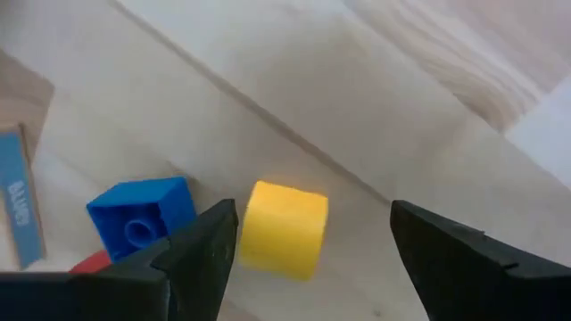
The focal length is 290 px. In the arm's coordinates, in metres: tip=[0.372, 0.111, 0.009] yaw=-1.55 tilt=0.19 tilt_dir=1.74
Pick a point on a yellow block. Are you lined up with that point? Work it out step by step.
Yellow block: at (286, 212)
Spot straight below the gripper: (316, 211)
Offset right in the image ≈ -0.010 m
Offset up in the image ≈ 0.000 m
Image right, in the arm's axes = (cos(yaw), sin(yaw)) = (cos(-1.55), sin(-1.55)) = (0.021, -1.000)
Image up, in the arm's axes = (-sin(yaw), cos(yaw)) = (1.000, 0.021)
Move = offset right · image right + offset up · image up = -0.010 · (0.021, -1.000) + 0.000 · (1.000, 0.021) = (0.000, 0.010) m
New position = tip + move = (0.372, 0.111) + (0.000, 0.010) = (0.372, 0.121) m
Distance to move = √(0.000² + 0.010²) = 0.010 m
Lined up (within 0.02 m)? 0.010 < 0.02, so yes
